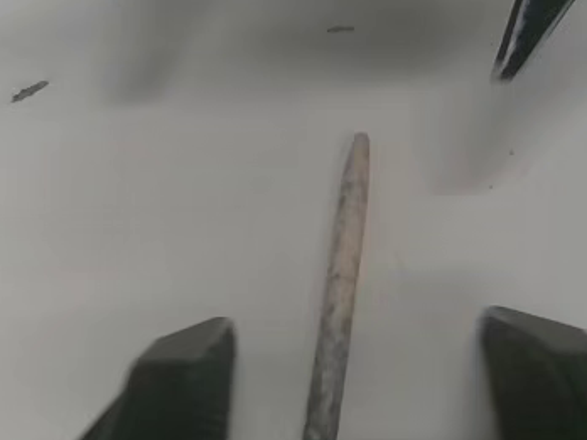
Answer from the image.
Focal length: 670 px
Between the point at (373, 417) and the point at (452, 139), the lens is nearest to the point at (373, 417).
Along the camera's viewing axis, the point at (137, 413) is 7 cm out.
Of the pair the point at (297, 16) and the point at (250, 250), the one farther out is the point at (297, 16).
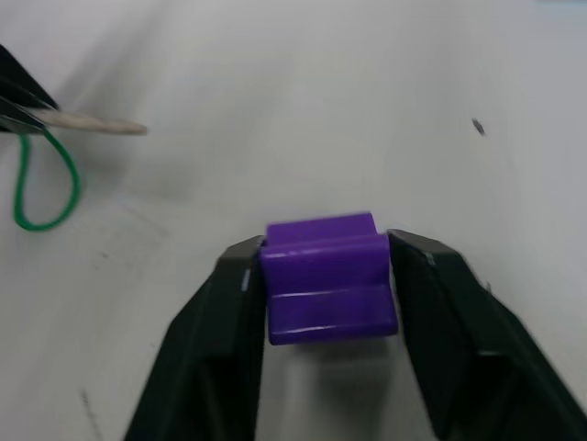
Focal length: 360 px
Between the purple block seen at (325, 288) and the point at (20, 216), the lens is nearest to the purple block seen at (325, 288).
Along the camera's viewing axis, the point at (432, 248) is 8 cm out.
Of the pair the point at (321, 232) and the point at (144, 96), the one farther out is the point at (144, 96).
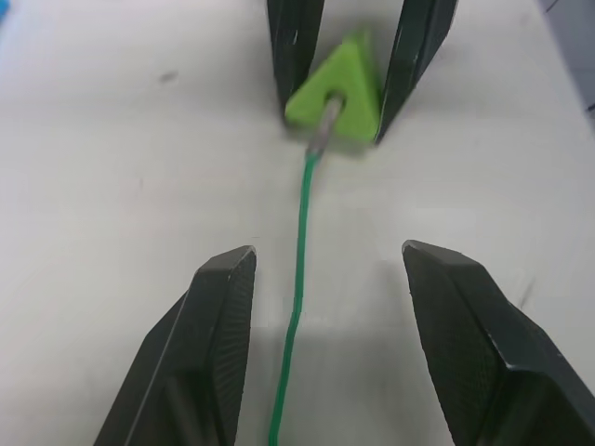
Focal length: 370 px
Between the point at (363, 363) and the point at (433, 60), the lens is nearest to the point at (363, 363).
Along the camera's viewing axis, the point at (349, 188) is 13 cm out.
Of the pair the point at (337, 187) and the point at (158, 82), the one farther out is the point at (158, 82).
